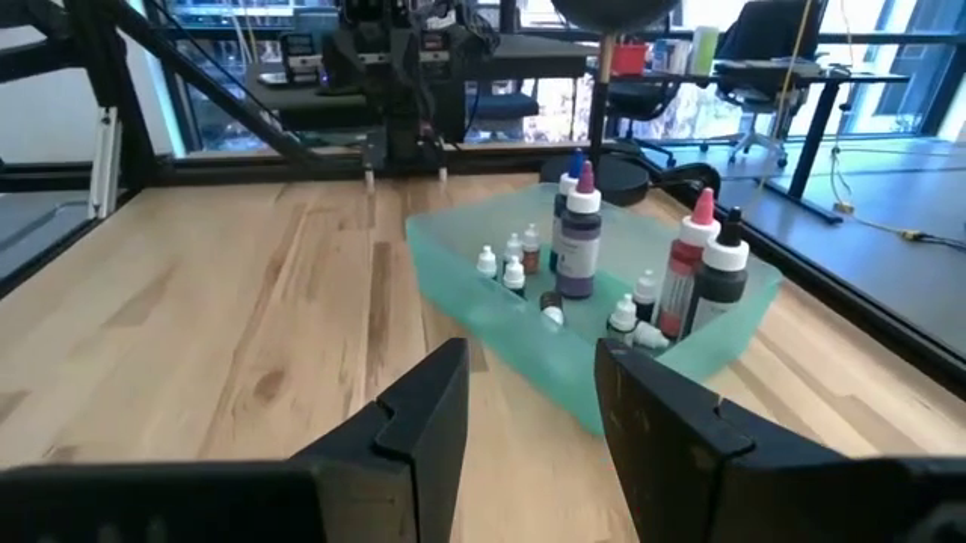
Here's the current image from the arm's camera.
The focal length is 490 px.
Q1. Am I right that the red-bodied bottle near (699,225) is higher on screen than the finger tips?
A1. Yes.

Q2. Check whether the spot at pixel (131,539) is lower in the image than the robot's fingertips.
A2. Yes.

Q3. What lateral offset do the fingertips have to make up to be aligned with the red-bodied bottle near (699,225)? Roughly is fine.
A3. 6 inches to the right.

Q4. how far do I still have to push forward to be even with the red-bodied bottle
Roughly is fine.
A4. 10 inches.

